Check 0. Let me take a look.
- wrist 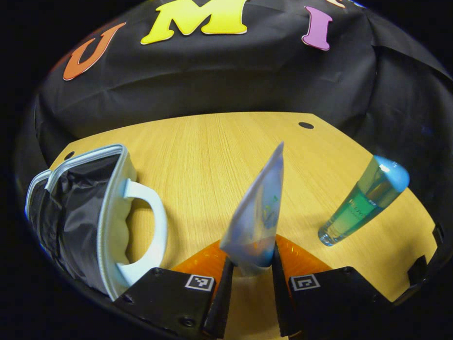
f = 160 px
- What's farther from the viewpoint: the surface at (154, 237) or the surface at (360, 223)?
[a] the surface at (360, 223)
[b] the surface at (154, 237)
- b
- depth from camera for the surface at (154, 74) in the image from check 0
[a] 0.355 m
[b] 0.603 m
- a
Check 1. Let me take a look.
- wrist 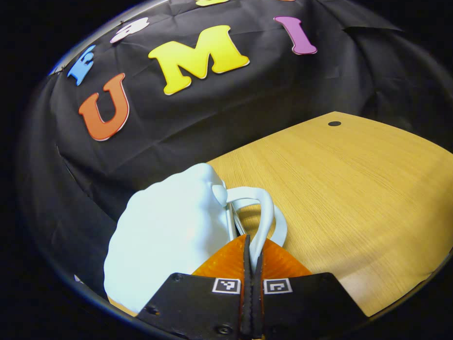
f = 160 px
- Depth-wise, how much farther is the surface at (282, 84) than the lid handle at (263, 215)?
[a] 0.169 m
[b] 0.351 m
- b
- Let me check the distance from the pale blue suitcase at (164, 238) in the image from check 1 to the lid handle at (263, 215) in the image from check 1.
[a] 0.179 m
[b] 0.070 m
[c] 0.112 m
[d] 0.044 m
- c
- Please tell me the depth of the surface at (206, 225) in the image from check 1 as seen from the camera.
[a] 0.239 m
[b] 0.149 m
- b
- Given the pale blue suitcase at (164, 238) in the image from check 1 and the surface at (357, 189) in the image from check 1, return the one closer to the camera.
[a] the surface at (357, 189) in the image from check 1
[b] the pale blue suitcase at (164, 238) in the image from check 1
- b
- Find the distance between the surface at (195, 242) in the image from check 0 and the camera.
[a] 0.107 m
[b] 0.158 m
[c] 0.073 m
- b
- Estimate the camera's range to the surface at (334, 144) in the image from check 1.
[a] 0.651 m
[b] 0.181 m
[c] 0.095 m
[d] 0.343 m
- d
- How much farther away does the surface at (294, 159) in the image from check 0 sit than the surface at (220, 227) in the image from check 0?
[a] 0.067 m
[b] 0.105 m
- b
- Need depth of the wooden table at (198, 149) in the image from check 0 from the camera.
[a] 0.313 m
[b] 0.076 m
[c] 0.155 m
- a
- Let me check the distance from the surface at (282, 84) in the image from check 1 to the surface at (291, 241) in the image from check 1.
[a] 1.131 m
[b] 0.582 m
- b
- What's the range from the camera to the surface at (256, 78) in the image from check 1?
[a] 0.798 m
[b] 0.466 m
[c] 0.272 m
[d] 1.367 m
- b
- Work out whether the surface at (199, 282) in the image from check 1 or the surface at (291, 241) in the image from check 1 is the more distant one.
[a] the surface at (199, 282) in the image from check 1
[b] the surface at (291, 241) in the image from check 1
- b
